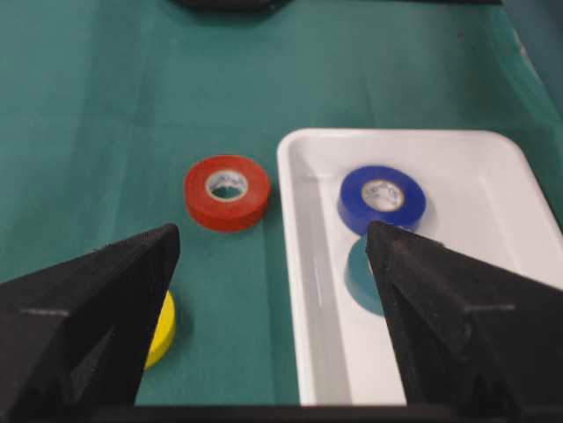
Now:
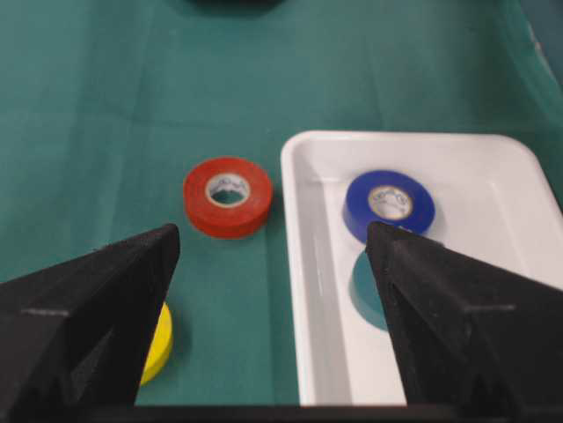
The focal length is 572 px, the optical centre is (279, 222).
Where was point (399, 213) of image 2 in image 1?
[392, 206]
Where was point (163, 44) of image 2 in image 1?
[163, 51]
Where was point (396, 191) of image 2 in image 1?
[388, 185]
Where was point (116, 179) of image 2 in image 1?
[119, 177]
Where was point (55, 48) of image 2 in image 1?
[59, 56]
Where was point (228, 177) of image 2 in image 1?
[227, 174]
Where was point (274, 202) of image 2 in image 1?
[271, 195]
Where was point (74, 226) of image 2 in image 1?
[79, 221]
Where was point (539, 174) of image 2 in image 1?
[525, 168]
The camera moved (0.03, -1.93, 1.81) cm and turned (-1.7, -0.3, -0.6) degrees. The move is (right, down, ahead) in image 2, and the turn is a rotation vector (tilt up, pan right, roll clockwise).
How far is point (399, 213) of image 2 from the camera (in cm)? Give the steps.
In image 1: (392, 206)
Lens distortion: small
Corrected for the turn = (392, 206) rotated by (1.7, 0.3, 0.6) degrees = (396, 190)
Disparity in y = 190 − 213 = -23 px
Pixels from centre = 190 − 222 = -32 px
Depth = (focal length × move down − pixels from centre × move ahead) / disparity = (572 × (-1.93) − (-32) × 1.81) / (-23) = (-1103.96 − (-57.92)) / (-23) = -1046.04 / (-23) = 45.5 cm
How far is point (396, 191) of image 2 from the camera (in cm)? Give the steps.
In image 1: (388, 185)
Lens distortion: small
Corrected for the turn = (388, 185) rotated by (1.7, 0.3, 0.6) degrees = (392, 169)
Disparity in y = 169 − 191 = -22 px
Pixels from centre = 169 − 222 = -53 px
Depth = (focal length × move down − pixels from centre × move ahead) / disparity = (572 × (-1.93) − (-53) × 1.81) / (-22) = (-1103.96 − (-95.93)) / (-22) = -1008.03 / (-22) = 45.8 cm
